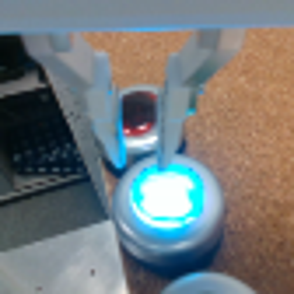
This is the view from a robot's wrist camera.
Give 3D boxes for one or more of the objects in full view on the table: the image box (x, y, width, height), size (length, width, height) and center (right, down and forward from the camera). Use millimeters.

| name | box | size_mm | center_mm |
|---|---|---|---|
| round silver push light | [112, 154, 112, 119] | [63, 61, 46] | [13, 41, 224] |

